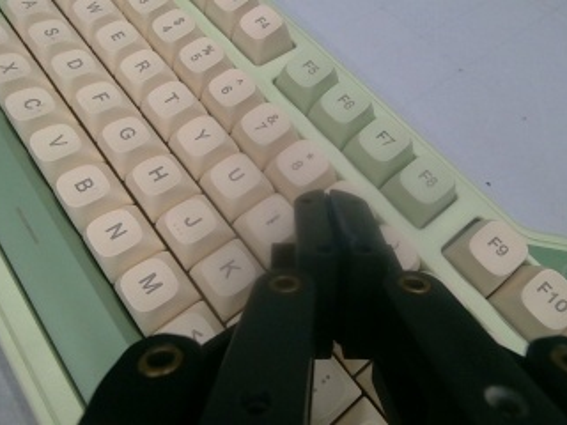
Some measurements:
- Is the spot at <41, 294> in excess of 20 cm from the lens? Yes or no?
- no
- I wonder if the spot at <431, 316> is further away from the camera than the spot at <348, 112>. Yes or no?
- no
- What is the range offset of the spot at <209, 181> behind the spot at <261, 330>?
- 5.9 cm
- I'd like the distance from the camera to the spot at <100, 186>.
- 11.6 cm
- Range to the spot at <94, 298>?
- 10.2 cm
